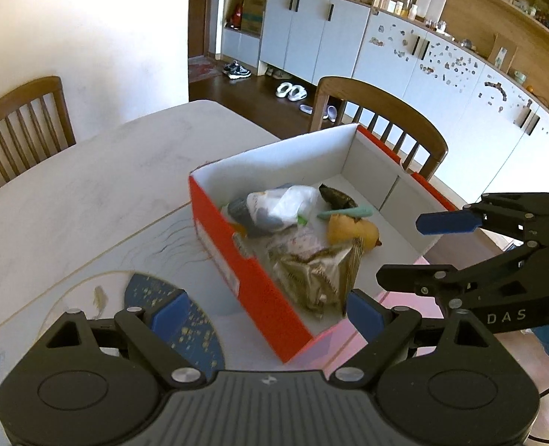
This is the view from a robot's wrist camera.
Need depth of the dark wrapper located at (336, 198) from the camera. (in mm)
396

The pale table located at (85, 187) vs the gold foil packet located at (316, 272): is the first one nearer the camera? Reply YES or NO.
NO

is the red shoe box located at (252, 276) nearer to camera compared to the dark blue speckled fan motif located at (141, 287)
Reply YES or NO.
YES

Am I right that the white plastic bag located at (286, 204) is closer to the camera than the surface at (175, 95), or not? Reply YES or NO.
YES

distance camera the surface at (463, 129)
(in mm)
1406

